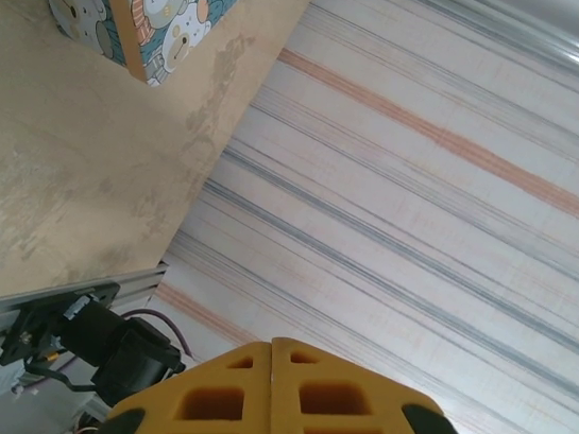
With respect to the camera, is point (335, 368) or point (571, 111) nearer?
point (335, 368)

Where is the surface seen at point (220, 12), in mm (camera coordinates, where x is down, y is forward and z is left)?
(-148, 291, 50)

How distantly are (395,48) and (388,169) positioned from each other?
0.239 m

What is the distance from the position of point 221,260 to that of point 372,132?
0.384 meters

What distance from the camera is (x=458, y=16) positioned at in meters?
0.811

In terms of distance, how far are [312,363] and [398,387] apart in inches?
0.67

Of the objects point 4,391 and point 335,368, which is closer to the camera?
point 335,368

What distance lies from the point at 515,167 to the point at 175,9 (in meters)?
0.749

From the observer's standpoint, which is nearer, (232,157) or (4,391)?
(4,391)

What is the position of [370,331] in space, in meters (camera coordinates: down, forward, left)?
(0.216, 0.795, -0.152)

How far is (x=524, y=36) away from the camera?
80.1 centimetres

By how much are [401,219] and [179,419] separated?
0.774 meters

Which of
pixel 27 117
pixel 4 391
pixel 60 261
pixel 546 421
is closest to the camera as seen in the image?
pixel 27 117

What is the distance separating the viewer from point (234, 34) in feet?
1.690

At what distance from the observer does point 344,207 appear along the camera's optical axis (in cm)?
80.3

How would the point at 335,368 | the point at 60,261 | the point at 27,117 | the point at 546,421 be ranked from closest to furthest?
the point at 335,368
the point at 27,117
the point at 60,261
the point at 546,421

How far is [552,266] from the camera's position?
793 mm

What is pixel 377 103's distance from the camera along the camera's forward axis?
2.654 ft

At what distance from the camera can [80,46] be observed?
281 millimetres

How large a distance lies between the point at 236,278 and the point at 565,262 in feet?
2.019

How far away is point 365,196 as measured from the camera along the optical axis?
803mm

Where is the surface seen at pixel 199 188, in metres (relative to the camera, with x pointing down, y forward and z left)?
(-0.051, 0.724, 0.160)

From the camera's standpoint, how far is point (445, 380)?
0.791 meters
